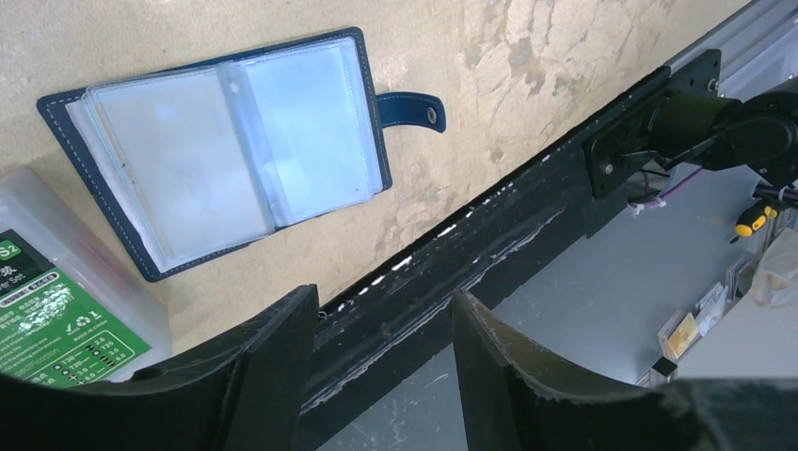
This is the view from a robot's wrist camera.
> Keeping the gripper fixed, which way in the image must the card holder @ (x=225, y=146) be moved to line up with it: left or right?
right
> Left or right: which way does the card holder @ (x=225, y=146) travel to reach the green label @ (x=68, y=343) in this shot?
left
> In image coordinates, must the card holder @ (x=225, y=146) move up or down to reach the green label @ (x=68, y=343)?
down
